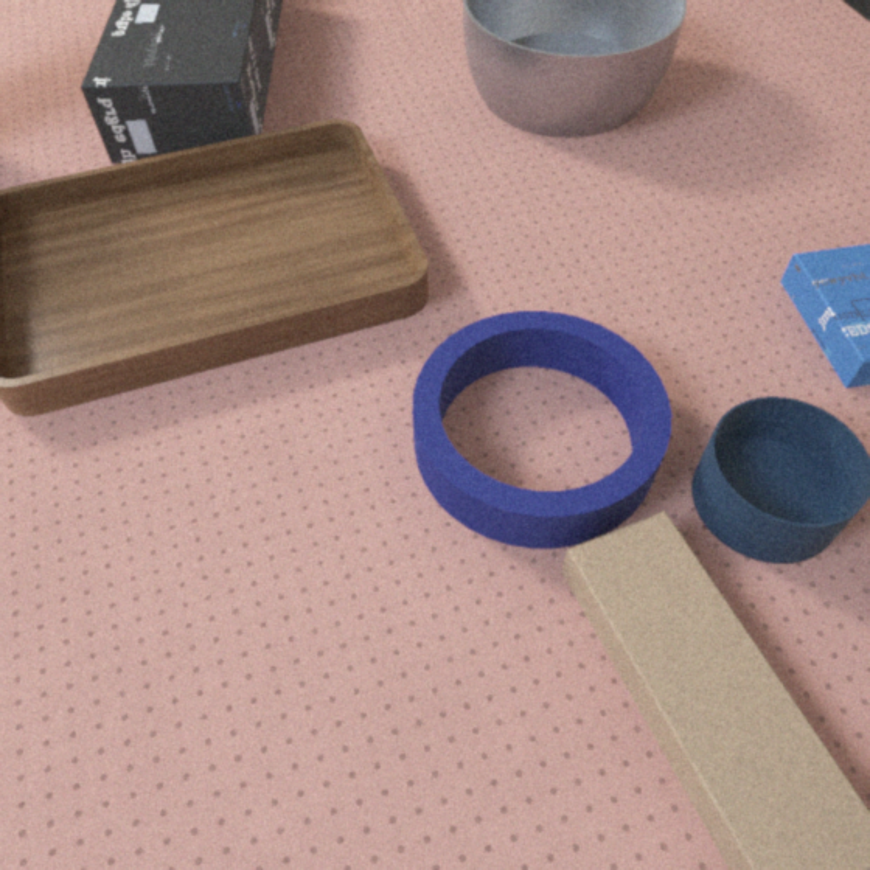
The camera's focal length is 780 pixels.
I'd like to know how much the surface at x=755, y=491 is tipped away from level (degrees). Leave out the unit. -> 0
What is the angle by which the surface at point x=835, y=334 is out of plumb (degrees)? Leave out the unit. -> 1
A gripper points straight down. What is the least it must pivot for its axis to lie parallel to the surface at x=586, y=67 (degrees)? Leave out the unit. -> 1
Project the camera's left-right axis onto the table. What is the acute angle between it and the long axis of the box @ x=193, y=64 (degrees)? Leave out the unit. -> 88
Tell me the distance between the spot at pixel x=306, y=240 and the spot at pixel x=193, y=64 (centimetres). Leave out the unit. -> 11.0
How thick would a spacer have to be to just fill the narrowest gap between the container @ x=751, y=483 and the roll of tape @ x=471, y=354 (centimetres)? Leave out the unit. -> 1.4
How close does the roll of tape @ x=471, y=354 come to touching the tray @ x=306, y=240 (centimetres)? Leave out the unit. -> 3.6
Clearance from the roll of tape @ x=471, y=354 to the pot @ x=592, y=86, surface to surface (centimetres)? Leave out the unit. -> 14.4
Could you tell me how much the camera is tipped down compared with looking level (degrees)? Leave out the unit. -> 55
